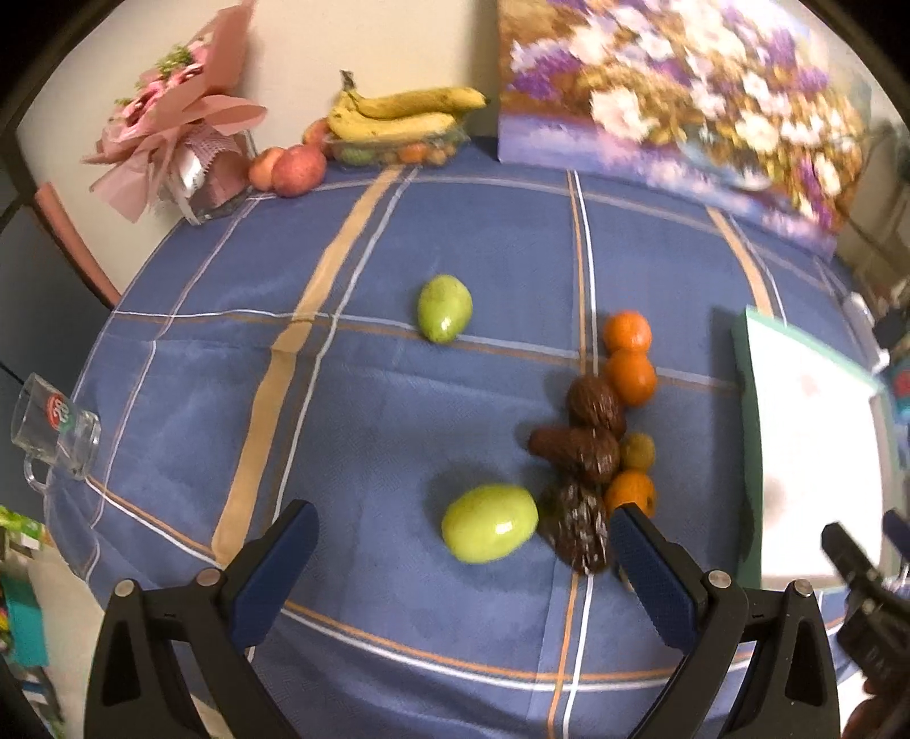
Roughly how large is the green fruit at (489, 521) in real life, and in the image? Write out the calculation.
Physical span ≈ 4.8 cm
Edge pixels: (449, 547), (531, 496)
Apparent span = √((531 - 449)² + (547 - 496)²) = 97 px
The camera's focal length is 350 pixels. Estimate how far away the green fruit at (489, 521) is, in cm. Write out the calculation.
Distance = focal length × physical span / apparent span = 350 × 4.8 / 97 = 17.3 cm
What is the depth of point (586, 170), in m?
0.352
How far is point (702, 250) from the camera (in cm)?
28.3
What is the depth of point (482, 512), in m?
0.162
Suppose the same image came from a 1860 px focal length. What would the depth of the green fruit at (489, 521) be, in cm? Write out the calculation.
Distance = focal length × physical span / apparent span = 1860 × 4.8 / 97 = 92.0 cm
